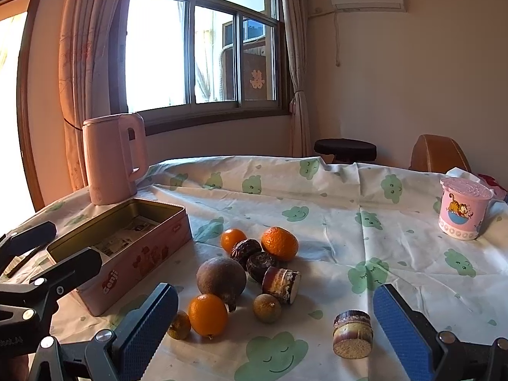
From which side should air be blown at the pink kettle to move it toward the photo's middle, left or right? left
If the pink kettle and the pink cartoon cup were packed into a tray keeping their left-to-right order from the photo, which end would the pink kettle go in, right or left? left
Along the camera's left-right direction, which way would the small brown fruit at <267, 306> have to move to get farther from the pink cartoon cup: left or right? left
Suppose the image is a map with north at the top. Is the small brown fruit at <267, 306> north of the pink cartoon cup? no
